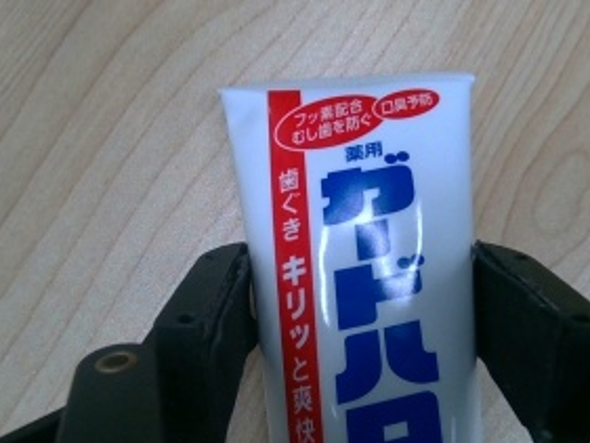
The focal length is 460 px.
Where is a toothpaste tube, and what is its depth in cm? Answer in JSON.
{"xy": [351, 148], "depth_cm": 9.8}
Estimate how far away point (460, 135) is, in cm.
10.3
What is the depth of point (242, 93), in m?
0.107
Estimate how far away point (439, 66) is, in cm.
12.0
